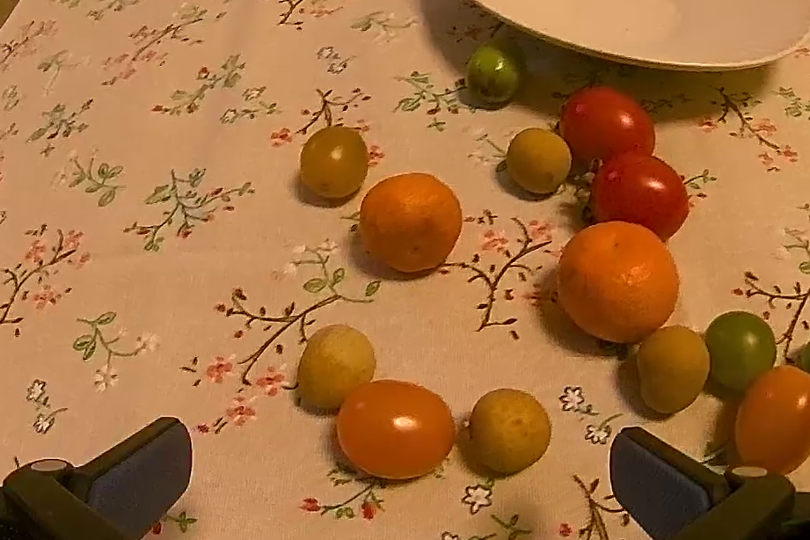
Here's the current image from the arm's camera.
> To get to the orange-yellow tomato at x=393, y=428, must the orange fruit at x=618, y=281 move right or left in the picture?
Left
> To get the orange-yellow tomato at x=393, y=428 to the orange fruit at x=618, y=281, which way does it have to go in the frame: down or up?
Up
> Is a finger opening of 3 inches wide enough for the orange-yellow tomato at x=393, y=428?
Yes
